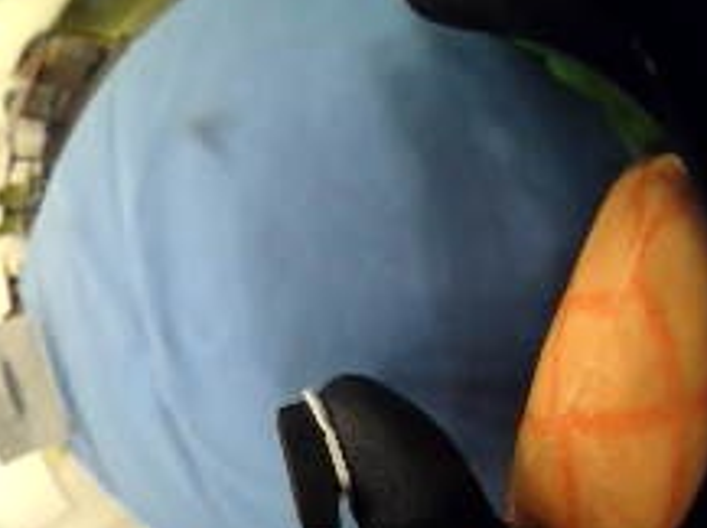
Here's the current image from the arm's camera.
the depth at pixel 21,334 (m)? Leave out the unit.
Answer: 0.140
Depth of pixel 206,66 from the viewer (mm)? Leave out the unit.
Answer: 78
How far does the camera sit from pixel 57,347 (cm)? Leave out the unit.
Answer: 14.8
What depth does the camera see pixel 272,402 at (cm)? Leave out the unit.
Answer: 8.7
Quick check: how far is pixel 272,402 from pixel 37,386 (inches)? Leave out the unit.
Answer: 17.7
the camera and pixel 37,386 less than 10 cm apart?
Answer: no
